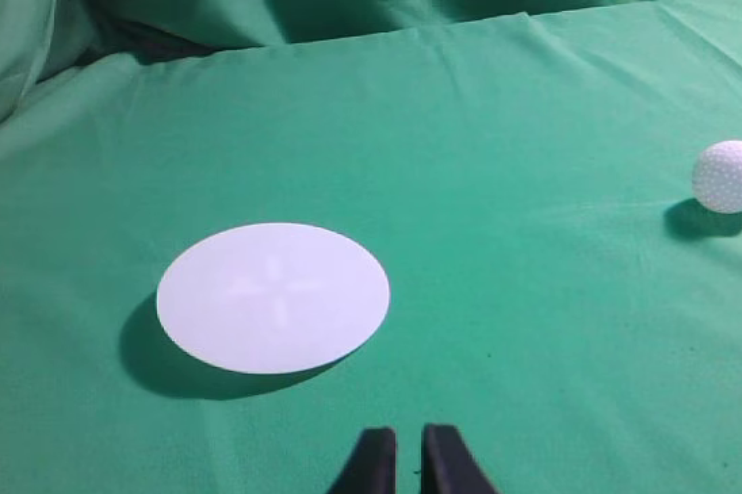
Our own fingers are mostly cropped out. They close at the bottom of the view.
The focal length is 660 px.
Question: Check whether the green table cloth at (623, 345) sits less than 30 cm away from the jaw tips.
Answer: yes

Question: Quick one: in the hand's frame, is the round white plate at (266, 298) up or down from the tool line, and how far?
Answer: 4.8 cm down

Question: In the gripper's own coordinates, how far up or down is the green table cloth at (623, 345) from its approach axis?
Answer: 5.6 cm down

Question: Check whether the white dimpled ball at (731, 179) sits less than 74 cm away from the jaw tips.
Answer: yes

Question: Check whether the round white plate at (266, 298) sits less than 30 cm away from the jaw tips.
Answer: yes

